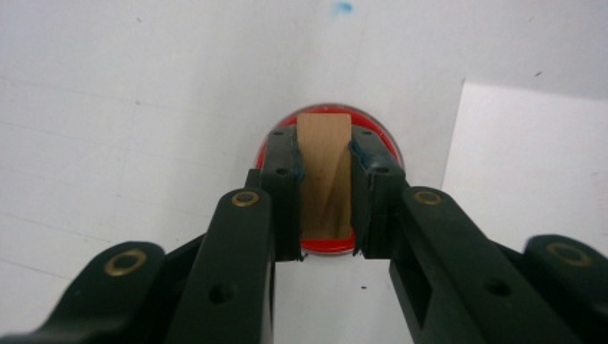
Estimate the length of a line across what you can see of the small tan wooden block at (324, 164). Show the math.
Actual size ≈ 3.9 cm
Edge pixels: (324, 115), (324, 238)
Apparent size = 238 − 115 = 123 px
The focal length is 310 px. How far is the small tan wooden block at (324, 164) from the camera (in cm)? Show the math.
Distance from the camera = focal length × actual size / apparent size = 310 × 3.9 / 123 = 9.8 cm
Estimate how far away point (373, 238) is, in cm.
8.5
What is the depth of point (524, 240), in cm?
15.9
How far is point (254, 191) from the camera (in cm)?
7.8
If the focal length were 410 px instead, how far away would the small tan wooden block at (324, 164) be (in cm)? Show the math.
Distance from the camera = focal length × actual size / apparent size = 410 × 3.9 / 123 = 13.0 cm
